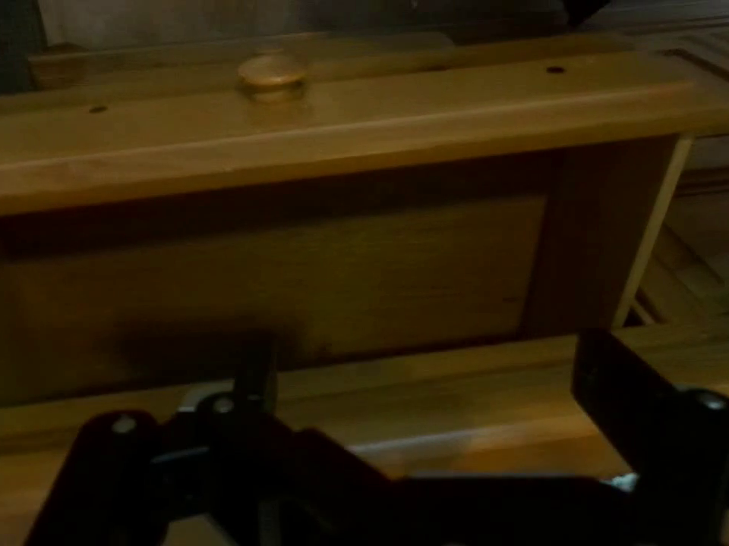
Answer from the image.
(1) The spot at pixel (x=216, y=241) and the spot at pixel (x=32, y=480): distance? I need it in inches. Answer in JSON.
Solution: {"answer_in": 9.5}
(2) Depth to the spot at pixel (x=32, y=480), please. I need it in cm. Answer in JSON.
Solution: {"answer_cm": 26.4}
